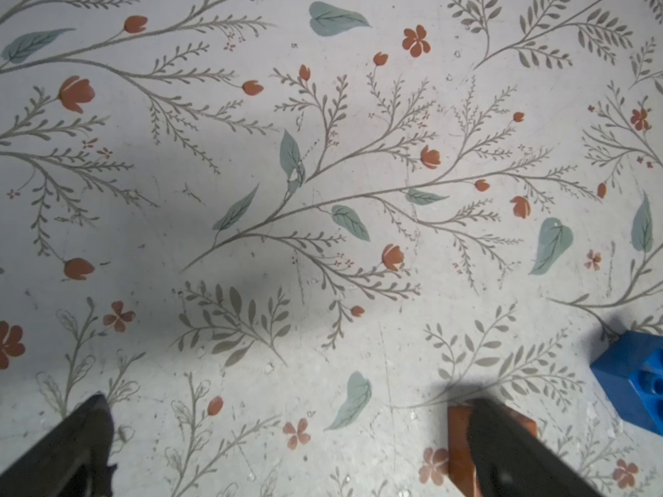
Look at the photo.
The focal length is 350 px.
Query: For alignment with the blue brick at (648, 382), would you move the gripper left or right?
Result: Right, as far as I can tell.
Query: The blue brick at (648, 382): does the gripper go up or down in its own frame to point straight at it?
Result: It's down.
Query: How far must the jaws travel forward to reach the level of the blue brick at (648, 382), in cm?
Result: Around 4.9 centimetres to go.
